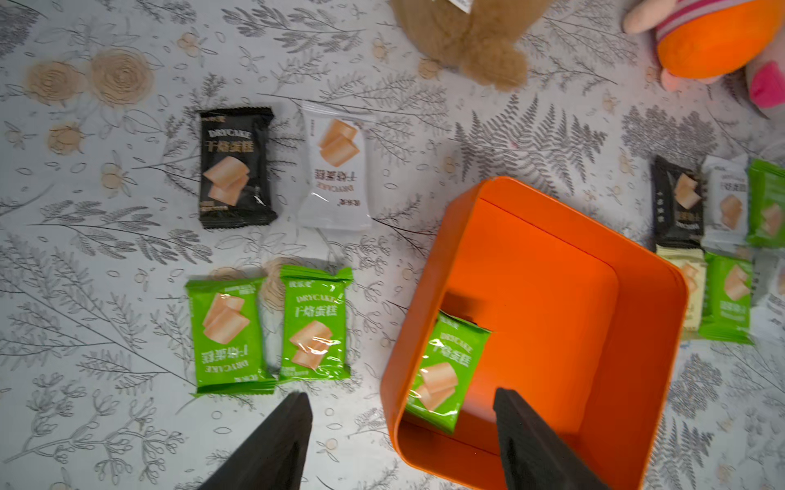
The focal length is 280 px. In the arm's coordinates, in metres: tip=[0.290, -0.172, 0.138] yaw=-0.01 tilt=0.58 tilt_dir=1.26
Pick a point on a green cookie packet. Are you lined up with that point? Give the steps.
Green cookie packet: pixel (233, 371)
Spot straight below the gripper: (366, 326)
Gap right in the image ≈ -0.093 m
Gap up in the image ≈ -0.023 m
Image right, in the arm's axes = (cos(yaw), sin(yaw)) = (cos(-0.01), sin(-0.01)) = (1.000, -0.010)
Image up, in the arm's axes = (-sin(yaw), cos(yaw)) = (0.010, 1.000)
Move = gap right × image right + gap up × image up = -0.093 × (1.000, -0.010) + (-0.023) × (0.010, 1.000) = (-0.093, -0.022) m
Goal = tip + move = (0.290, -0.172) + (-0.093, -0.022) = (0.197, -0.194) m
Distance to move = √((-0.093)² + (-0.022)²) = 0.096 m
Lined up (within 0.02 m)? 0.096 ≥ 0.02, so no
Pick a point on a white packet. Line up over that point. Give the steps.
White packet: pixel (333, 206)
Spot straight below the gripper: (366, 326)
Gap right in the image ≈ -0.026 m
Gap up in the image ≈ 0.088 m
Image right, in the arm's axes = (cos(yaw), sin(yaw)) = (cos(-0.01), sin(-0.01)) = (1.000, -0.010)
Image up, in the arm's axes = (-sin(yaw), cos(yaw)) = (0.010, 1.000)
Move = gap right × image right + gap up × image up = -0.026 × (1.000, -0.010) + 0.088 × (0.010, 1.000) = (-0.025, 0.088) m
Goal = tip + move = (0.290, -0.172) + (-0.025, 0.088) = (0.265, -0.084) m
Distance to move = √((-0.025)² + 0.088²) = 0.091 m
Lined up already (within 0.02 m)? 0.091 ≥ 0.02, so no
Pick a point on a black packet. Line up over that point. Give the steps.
Black packet: pixel (235, 130)
Spot straight below the gripper: (366, 326)
Gap right in the image ≈ -0.095 m
Gap up in the image ≈ 0.136 m
Image right, in the arm's axes = (cos(yaw), sin(yaw)) = (cos(-0.01), sin(-0.01)) = (1.000, -0.010)
Image up, in the arm's axes = (-sin(yaw), cos(yaw)) = (0.010, 1.000)
Move = gap right × image right + gap up × image up = -0.095 × (1.000, -0.010) + 0.136 × (0.010, 1.000) = (-0.094, 0.137) m
Goal = tip + move = (0.290, -0.172) + (-0.094, 0.137) = (0.196, -0.035) m
Distance to move = √((-0.094)² + 0.137²) = 0.166 m
Lined up already (within 0.02 m)? 0.166 ≥ 0.02, so no
